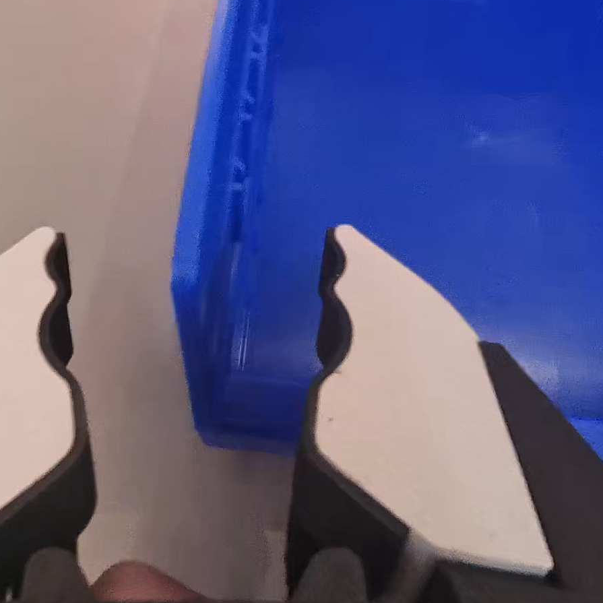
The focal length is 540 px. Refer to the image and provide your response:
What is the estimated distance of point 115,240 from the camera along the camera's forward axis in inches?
8.04

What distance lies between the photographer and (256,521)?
0.173m

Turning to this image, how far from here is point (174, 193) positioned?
0.218 meters

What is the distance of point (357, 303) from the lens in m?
0.102

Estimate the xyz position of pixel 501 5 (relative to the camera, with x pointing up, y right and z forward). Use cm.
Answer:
(15.0, 9.5, 28.8)

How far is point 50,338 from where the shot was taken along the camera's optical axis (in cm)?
8.6

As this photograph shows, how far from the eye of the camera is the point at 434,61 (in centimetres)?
26.6

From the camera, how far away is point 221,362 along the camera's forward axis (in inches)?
5.54

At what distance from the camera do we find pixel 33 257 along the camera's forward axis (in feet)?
0.333

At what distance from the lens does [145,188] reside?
217 millimetres
